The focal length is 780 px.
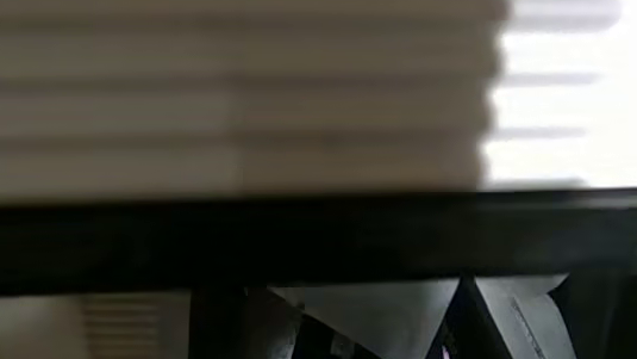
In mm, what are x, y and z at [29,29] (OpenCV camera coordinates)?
(-26, -13, 72)

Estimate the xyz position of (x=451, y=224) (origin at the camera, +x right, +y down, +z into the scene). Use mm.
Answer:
(14, 5, 80)

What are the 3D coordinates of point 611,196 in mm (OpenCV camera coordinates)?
(31, 2, 82)

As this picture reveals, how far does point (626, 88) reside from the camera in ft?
0.265

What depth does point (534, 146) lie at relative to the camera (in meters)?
0.080

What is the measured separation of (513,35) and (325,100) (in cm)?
1.9

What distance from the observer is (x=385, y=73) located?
0.077 m

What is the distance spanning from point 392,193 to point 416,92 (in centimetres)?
1.0

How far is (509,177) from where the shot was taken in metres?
0.081

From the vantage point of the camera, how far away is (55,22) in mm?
72

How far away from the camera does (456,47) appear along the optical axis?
7.7 centimetres

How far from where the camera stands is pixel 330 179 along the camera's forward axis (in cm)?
7.9

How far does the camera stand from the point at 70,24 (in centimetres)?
7.3

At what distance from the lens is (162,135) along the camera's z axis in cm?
7.6
